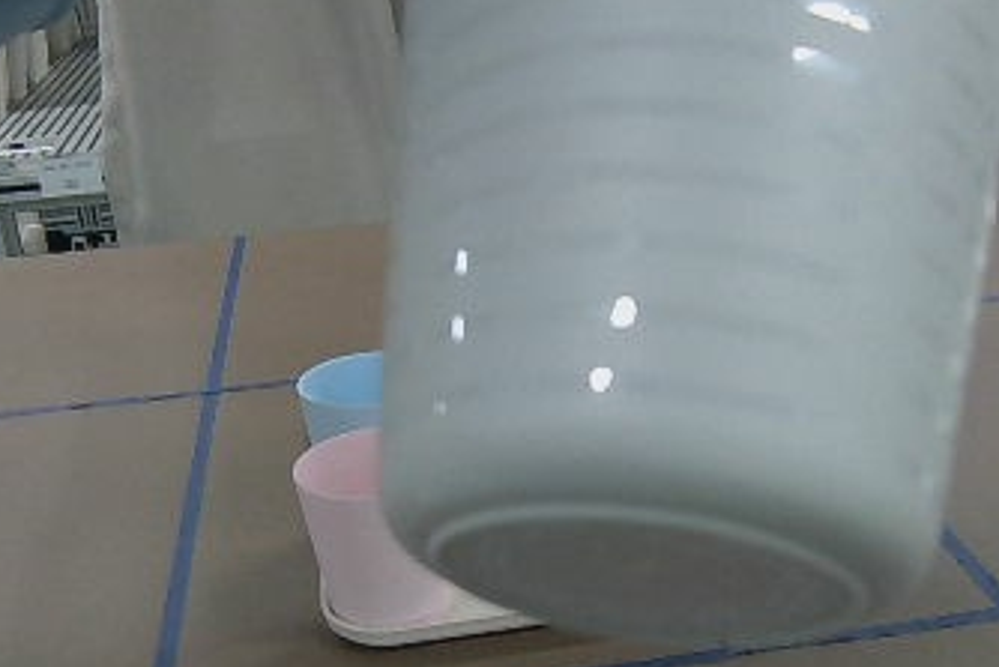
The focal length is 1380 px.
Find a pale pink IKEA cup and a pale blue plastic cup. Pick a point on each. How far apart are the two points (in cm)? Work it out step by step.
Pale pink IKEA cup: at (378, 587), depth ≈ 65.2 cm
Pale blue plastic cup: at (339, 393), depth ≈ 76.5 cm
Offset in the image plane ≈ 10.1 cm
Depth offset = 76.5 − 65.2 = 11.3 cm
Straight-line distance = √(offset in the image plane² + depth offset²) = √(10.1² + 11.3²) = 15.2 cm
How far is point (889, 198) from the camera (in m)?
0.149
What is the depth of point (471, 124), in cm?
15.8
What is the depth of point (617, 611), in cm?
16.8
